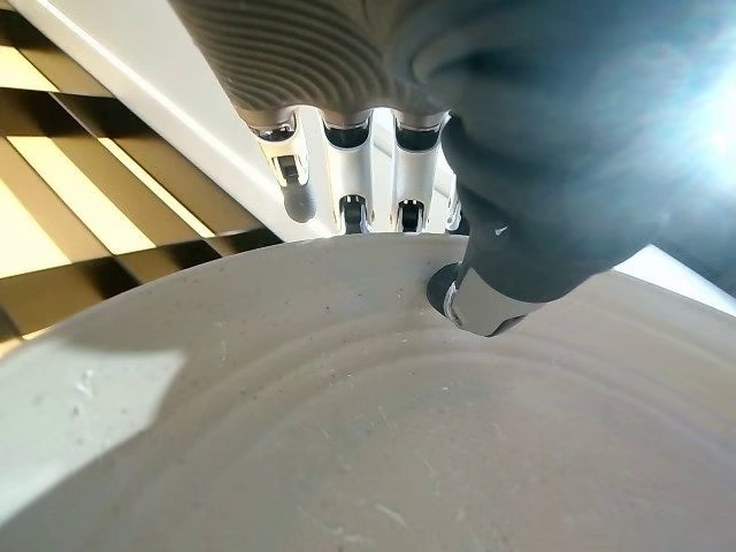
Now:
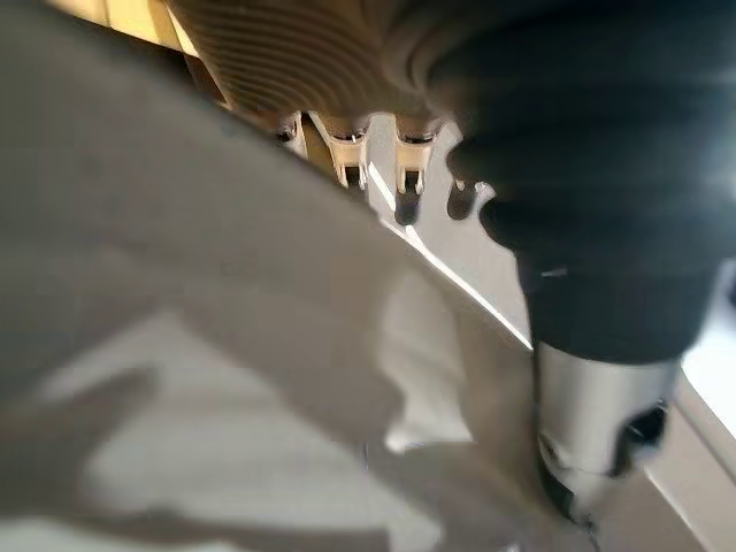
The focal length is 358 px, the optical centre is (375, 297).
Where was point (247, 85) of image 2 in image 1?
on the gripper
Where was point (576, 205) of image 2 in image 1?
on the gripper
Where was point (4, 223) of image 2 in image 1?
out of view
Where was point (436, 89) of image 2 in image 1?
on the gripper
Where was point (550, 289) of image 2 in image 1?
on the gripper
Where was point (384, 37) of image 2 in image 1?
on the gripper
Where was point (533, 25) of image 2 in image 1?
on the gripper
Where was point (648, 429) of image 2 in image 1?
on the gripper
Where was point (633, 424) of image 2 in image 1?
on the gripper
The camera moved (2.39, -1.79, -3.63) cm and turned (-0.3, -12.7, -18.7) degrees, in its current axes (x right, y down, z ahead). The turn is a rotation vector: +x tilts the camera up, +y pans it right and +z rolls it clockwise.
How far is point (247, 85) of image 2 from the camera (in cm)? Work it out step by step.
In image 1: it moves with the camera, so can't triangulate
Estimated depth ≈ 11.1 cm
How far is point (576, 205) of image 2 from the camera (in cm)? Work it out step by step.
In image 1: it moves with the camera, so can't triangulate
Estimated depth ≈ 6.1 cm
